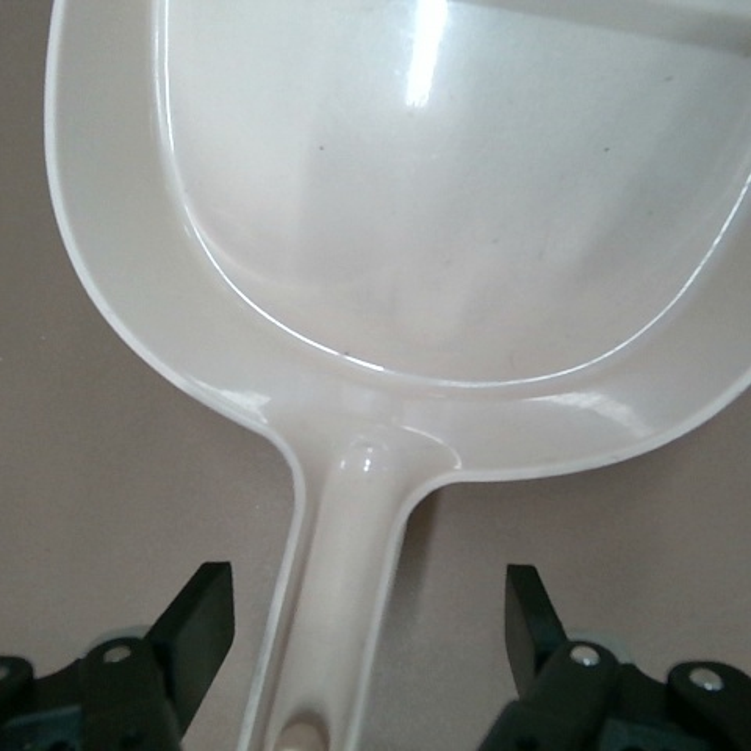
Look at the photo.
- In the wrist camera image, what side-to-side and up-down translation aligns the tool tip with the handle? No need to be exact. Tell me briefly.
- Approximately 0 cm to the left and 3 cm up.
- What advance is still needed to bring the fingertips level with the handle? No need to be exact. Tell me briefly.
- About 2 cm along the axis.
